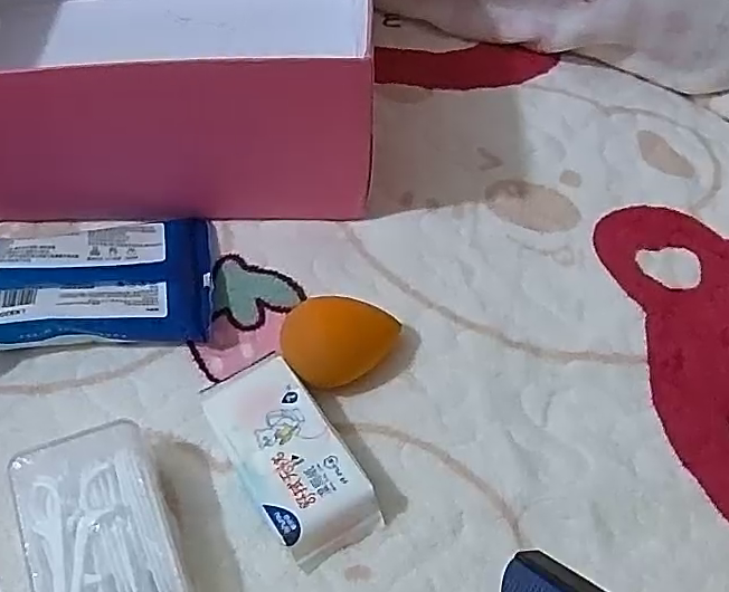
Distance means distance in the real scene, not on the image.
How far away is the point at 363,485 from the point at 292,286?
11.7 centimetres

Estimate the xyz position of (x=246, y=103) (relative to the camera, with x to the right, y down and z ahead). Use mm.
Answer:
(-50, -85, 355)

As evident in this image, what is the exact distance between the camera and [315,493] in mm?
314

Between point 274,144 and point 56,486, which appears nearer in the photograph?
point 56,486

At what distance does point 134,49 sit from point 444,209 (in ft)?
0.74

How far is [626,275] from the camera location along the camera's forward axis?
1.334ft

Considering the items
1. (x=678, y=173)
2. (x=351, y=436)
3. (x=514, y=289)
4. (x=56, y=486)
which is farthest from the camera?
(x=678, y=173)

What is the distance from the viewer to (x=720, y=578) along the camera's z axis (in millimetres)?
312

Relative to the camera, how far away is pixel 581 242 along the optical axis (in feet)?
1.37

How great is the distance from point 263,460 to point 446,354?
101 mm

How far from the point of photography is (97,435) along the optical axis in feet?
1.04

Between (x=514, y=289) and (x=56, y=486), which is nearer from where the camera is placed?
(x=56, y=486)

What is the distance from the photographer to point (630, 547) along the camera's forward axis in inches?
12.62

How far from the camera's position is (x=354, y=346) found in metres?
0.35

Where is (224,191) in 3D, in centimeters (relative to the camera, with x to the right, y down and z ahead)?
(-6.8, -5.2, 40.5)

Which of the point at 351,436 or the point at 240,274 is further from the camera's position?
the point at 240,274

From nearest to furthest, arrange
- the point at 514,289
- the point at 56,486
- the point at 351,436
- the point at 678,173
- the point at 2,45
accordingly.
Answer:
the point at 56,486
the point at 351,436
the point at 514,289
the point at 678,173
the point at 2,45

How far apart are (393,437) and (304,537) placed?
0.07 m

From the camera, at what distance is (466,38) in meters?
0.51

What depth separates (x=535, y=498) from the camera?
33.4 cm

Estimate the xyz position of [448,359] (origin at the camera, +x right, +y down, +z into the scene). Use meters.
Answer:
(0.038, 0.028, 0.375)

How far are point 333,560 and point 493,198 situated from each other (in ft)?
0.69

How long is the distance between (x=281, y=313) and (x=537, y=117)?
0.20m
